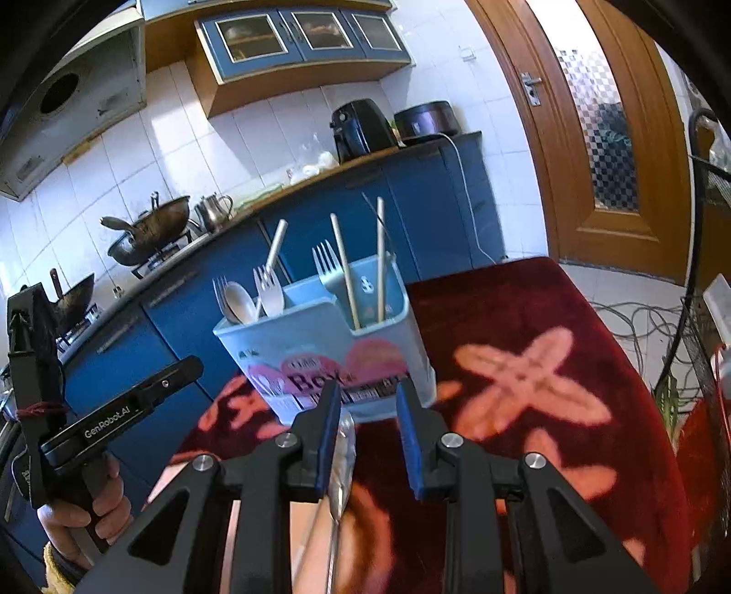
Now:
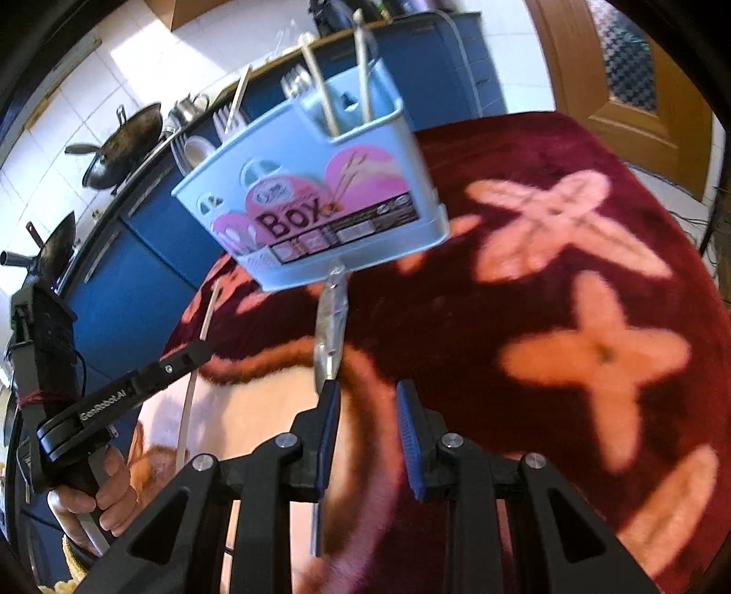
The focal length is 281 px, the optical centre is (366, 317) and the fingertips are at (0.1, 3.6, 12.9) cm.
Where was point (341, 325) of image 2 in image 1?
[350, 468]
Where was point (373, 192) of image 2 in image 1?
[381, 371]
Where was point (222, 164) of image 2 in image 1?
[264, 331]
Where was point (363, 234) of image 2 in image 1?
[369, 397]
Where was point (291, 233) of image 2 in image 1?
[313, 390]
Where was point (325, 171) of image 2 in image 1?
[347, 355]
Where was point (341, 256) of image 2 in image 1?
[351, 410]
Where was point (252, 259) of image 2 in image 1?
[276, 400]
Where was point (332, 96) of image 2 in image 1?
[354, 278]
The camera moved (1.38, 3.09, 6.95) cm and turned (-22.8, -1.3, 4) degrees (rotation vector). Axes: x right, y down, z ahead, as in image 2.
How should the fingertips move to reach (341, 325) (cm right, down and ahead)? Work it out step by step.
Match in image 1: (350, 468)
Lens distortion: large, but it has little effect on this depth
Without the rotation = (350, 468) rotated by (22.8, 1.3, -4) degrees = (364, 344)
Shift in x = 364 − 341 = 23 px
Pixels from centre = 364 − 366 = -2 px
Depth = (focal length × move right − pixels from centre × move ahead) / shift = (281 × 1.38 − (-2) × 6.95) / 23 = (387.78 − (-13.9)) / 23 = 401.68 / 23 = 17.5 cm
Right of the camera = (x − centre x) × depth / focal length = (341 − 366) × 17.5 / 281 = -1.6 cm
Down from the camera = (y − centre y) × depth / focal length = (325 − 317) × 17.5 / 281 = 0.5 cm
Offset = (right, down, depth) − fingertips = (-1.6, 0.5, 17.5) − (0.1, 3.6, 12.9) = (-1.7, -3.1, 4.6) cm
Between the fingers? no
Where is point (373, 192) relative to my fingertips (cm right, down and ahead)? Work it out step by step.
Match in image 1: (381, 371)
Lens distortion: too large to triangulate
Estimated depth ≈ 17.2 cm
Right of the camera ≈ 0.5 cm
Down from the camera ≈ -8.2 cm
Offset = (right, down, depth) − fingertips = (0.5, -8.2, 17.2) − (0.1, 3.6, 12.9) = (0.4, -11.8, 4.3) cm
Between the fingers? no
